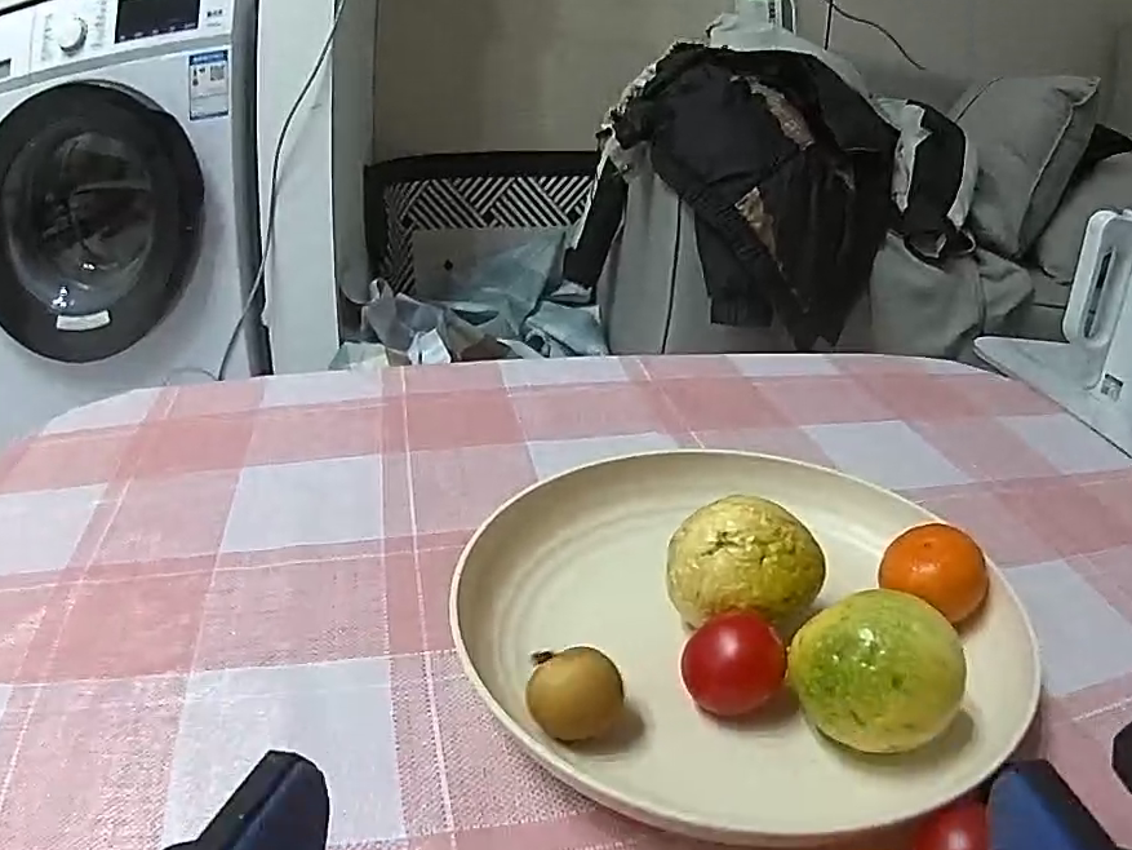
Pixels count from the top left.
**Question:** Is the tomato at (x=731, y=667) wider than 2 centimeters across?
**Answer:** yes

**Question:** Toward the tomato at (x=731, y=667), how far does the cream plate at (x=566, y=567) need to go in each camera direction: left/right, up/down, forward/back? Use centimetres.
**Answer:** right 5.7 centimeters, down 2.7 centimeters, back 6.6 centimeters

